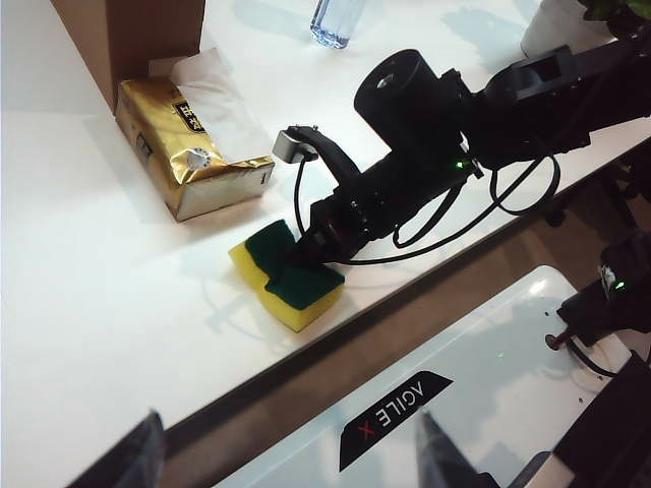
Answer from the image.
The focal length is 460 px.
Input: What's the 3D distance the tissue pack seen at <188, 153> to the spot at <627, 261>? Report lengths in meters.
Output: Approximately 0.45 meters.
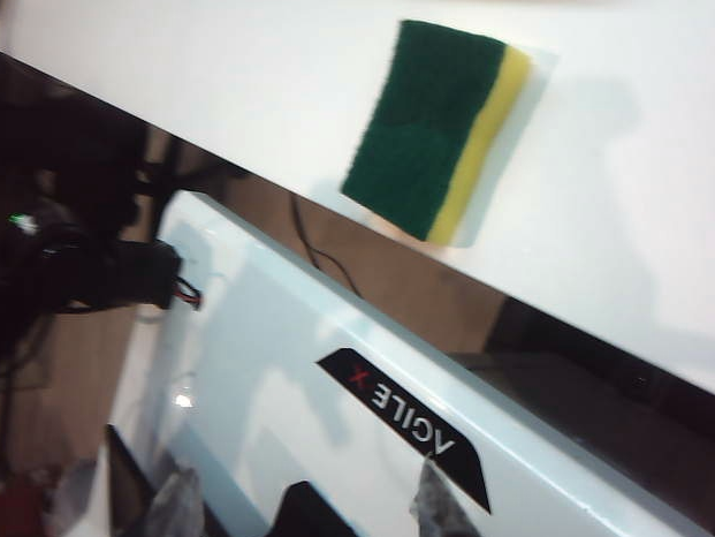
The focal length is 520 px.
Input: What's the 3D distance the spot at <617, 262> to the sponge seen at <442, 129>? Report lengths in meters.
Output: Approximately 0.10 meters.
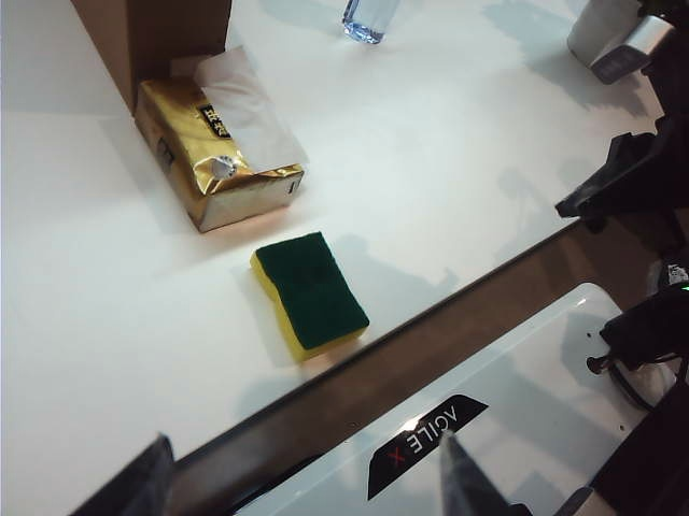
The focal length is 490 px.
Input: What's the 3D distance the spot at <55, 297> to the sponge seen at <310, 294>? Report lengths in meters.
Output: Approximately 0.20 meters.
